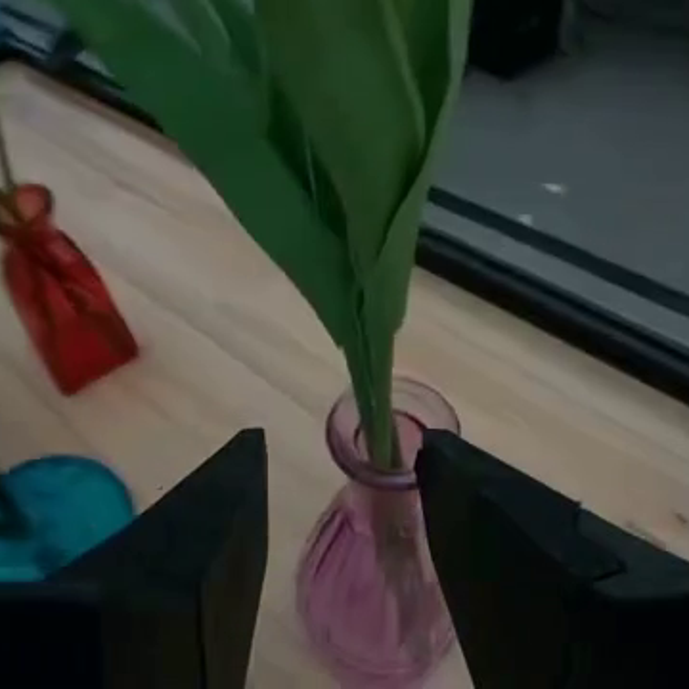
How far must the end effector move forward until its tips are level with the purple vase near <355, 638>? 0.097 meters
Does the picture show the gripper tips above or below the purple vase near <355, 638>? Above
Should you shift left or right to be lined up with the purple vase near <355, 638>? Right
